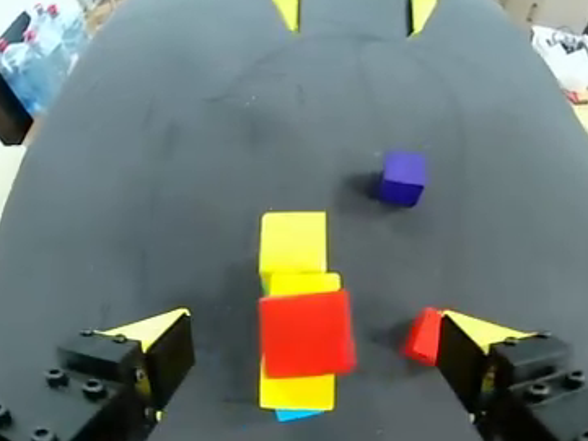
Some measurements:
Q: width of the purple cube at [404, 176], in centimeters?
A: Around 3.4cm across.
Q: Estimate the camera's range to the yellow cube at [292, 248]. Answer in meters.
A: It's roughly 0.158m from the lens.
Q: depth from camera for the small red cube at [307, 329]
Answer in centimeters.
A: Its depth is about 11.2cm.
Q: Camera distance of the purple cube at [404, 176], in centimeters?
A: 24.9cm or so.
